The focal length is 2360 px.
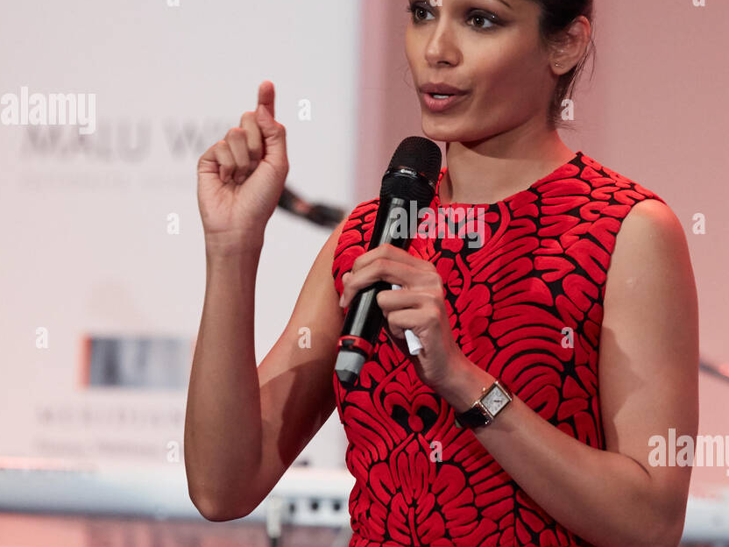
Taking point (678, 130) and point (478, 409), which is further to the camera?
point (678, 130)

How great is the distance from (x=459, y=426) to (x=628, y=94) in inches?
114

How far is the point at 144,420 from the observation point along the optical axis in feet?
18.6

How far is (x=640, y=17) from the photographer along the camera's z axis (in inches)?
204

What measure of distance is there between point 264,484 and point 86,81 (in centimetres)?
316

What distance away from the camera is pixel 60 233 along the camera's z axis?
578 centimetres

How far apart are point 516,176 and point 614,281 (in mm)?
264

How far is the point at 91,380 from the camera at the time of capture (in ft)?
18.7

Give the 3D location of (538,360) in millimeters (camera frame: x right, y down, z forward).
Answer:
(183, 92, 2482)

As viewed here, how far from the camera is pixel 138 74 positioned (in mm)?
5709

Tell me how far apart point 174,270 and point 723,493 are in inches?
58.2

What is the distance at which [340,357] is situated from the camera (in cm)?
216

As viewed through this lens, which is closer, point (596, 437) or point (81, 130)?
point (596, 437)

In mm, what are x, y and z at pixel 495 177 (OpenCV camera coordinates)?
(148, -109, 2674)

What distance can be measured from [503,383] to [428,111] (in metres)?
0.33

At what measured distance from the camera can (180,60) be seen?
5.70 m

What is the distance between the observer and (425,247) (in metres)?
2.68

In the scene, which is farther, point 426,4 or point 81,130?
point 81,130

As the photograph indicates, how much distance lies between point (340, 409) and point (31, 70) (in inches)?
131

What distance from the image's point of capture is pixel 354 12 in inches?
220

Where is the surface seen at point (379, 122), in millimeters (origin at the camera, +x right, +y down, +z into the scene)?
(36, -356, 5567)
